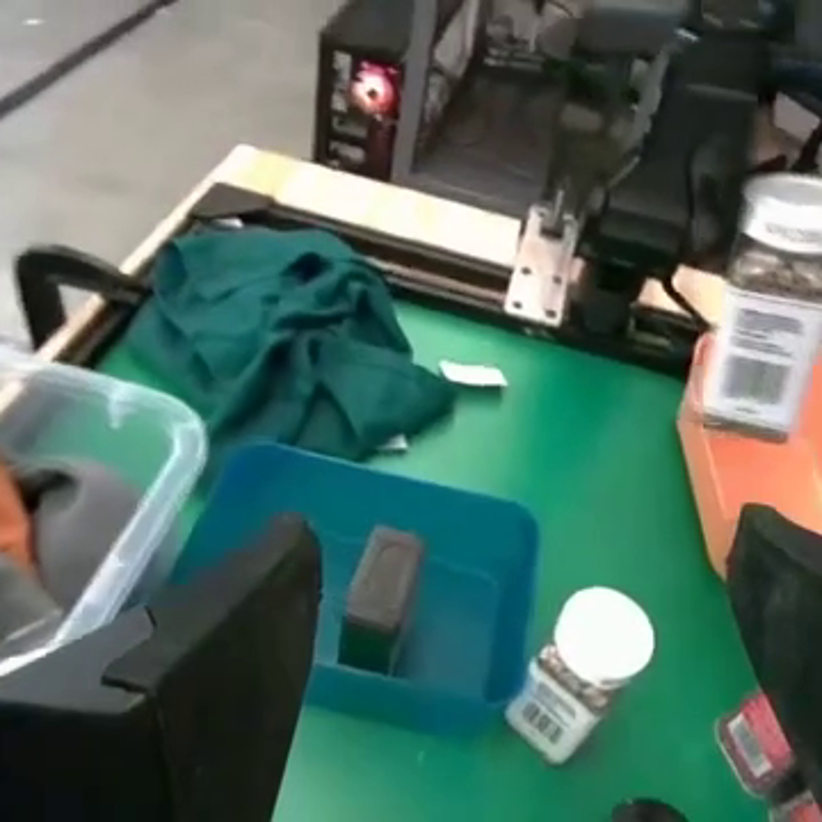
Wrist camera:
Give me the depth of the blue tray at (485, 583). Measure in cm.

47.4

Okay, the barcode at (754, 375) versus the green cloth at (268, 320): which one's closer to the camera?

barcode

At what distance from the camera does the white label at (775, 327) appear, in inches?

11.7

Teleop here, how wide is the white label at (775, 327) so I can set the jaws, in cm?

4.0

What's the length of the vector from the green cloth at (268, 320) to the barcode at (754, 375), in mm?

353

